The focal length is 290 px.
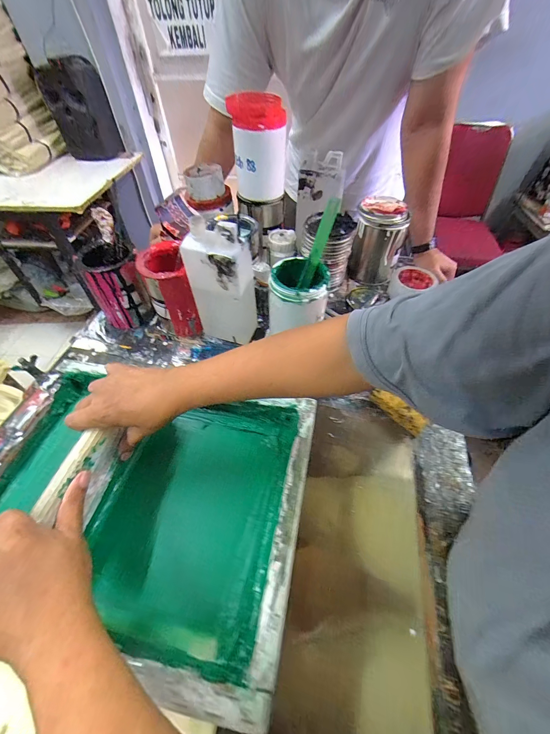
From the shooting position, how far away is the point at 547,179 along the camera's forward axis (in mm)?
1555

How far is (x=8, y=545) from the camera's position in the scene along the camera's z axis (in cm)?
25.0

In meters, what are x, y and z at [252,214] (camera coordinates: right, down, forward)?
(-0.051, -0.343, 0.656)

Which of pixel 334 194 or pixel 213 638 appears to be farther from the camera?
pixel 334 194

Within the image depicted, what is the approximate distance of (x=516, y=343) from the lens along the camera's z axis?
19.5 centimetres

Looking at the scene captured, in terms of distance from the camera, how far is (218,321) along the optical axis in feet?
1.790

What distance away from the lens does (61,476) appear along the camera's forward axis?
1.042ft

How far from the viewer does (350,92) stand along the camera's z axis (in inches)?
22.62

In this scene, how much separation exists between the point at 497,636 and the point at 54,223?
1.800 m

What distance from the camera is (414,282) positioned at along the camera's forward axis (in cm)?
69.4

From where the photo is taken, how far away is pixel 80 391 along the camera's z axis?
0.508m

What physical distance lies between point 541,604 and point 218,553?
313 mm

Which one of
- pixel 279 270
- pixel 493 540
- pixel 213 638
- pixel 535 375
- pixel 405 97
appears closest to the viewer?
pixel 535 375

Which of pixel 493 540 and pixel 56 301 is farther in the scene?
pixel 56 301

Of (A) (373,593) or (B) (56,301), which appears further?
(B) (56,301)

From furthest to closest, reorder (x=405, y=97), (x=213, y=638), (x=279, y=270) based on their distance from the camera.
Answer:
(x=405, y=97) > (x=279, y=270) > (x=213, y=638)

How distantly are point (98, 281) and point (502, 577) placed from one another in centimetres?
67.7

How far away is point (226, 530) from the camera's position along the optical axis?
0.385 metres

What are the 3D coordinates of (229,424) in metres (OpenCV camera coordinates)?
(-0.074, 0.095, 0.480)

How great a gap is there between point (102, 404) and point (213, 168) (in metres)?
0.572

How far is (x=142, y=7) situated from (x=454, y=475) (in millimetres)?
2126

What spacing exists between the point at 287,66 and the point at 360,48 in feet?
1.095

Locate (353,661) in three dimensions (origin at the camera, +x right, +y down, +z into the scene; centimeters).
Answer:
(12.0, 45.0, 44.7)
